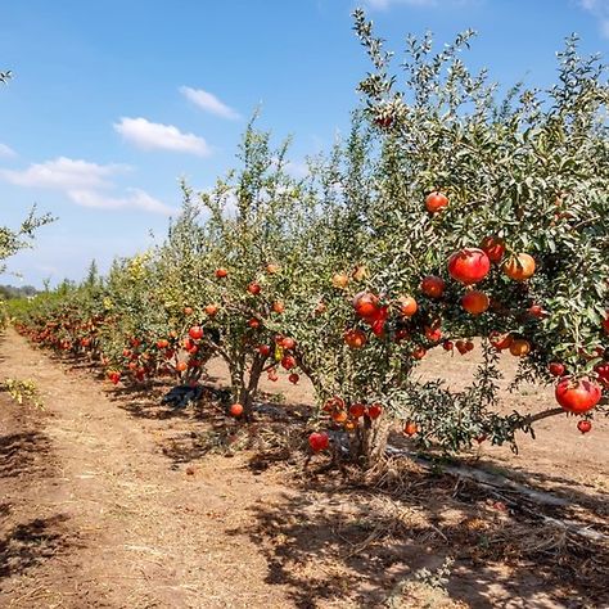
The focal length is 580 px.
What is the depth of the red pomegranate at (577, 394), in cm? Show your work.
Opposite edges: (554, 396), (601, 396)
Actual span ≈ 21.8 cm
Apparent span = 601 − 554 = 47 px
Distance = focal length × actual span / apparent span = 580 × 21.8 / 47 = 269.0 cm
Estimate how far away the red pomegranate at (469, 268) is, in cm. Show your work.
Opposite edges: (447, 266), (490, 266)
Actual span ≈ 21.1 cm
Apparent span = 490 − 447 = 43 px
Distance = focal length × actual span / apparent span = 580 × 21.1 / 43 = 284.6 cm
